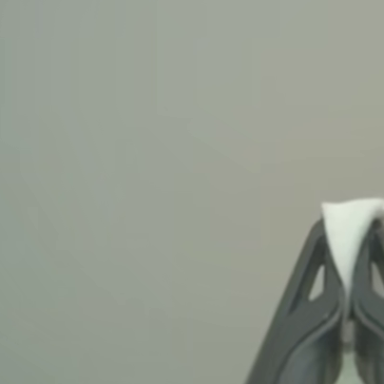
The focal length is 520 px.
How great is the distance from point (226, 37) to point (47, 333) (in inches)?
10.90

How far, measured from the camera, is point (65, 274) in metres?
0.44

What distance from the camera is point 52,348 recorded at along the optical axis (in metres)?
0.46

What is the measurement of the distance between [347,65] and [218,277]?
0.674ft

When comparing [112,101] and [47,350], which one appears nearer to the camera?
[112,101]

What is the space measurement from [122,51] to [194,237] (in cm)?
15.3

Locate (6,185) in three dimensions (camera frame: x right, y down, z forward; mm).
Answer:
(-132, -5, 425)

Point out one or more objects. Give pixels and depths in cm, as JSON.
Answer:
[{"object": "plain pale wall", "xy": [76, 98], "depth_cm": 41.1}]

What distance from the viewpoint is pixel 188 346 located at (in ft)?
1.50

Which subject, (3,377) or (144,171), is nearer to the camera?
(144,171)

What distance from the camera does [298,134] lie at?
41.3 cm

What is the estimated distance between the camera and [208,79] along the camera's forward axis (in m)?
0.41

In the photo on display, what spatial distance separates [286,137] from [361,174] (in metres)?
0.07

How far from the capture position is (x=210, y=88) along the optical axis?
1.335 feet

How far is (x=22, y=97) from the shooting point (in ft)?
1.35

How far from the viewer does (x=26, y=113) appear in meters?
0.41

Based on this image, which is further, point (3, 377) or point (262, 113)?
point (3, 377)

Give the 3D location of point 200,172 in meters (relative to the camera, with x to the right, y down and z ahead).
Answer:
(0.007, -0.016, 0.422)
